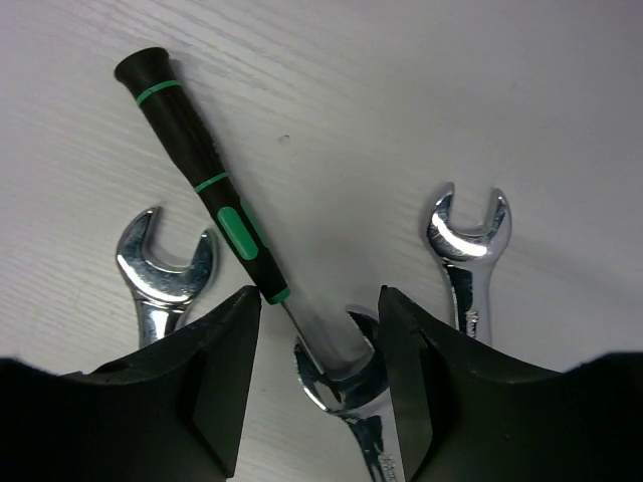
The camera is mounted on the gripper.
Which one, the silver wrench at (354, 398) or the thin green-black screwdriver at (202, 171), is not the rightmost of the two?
the thin green-black screwdriver
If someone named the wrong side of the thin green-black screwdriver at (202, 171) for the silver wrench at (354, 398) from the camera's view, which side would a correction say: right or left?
right
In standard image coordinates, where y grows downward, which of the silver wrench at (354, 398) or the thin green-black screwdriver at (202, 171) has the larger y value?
the silver wrench
